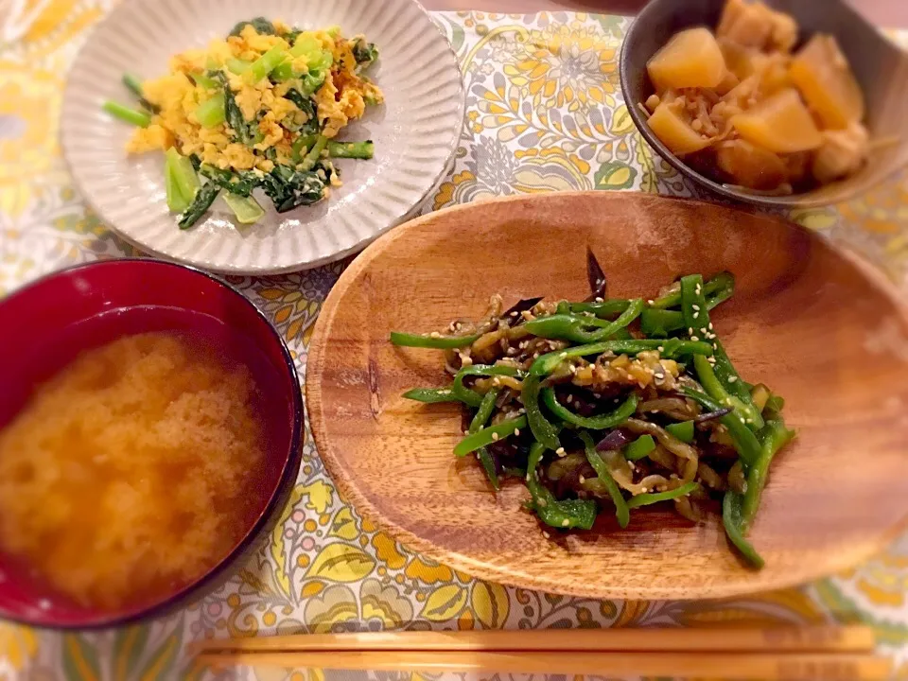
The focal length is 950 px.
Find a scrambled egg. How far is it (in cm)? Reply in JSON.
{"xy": [249, 100], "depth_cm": 37.7}
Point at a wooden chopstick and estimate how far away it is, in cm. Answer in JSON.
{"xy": [566, 639], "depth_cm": 30.3}
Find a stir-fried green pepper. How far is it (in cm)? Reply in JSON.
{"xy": [620, 348], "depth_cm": 33.6}
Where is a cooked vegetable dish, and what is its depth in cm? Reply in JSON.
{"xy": [612, 406], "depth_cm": 33.2}
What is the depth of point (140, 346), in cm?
31.0
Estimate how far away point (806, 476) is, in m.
0.323
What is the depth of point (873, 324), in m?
0.304
